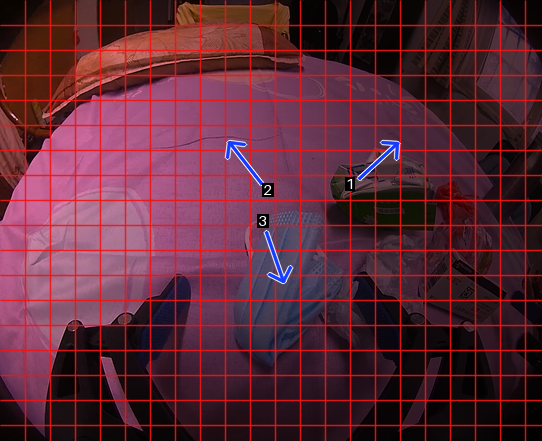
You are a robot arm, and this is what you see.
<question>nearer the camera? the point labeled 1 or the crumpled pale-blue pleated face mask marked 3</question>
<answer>The crumpled pale-blue pleated face mask marked 3 is nearer.</answer>
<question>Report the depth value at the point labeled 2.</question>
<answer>The point labeled 2 sits about 199 millimeters away.</answer>
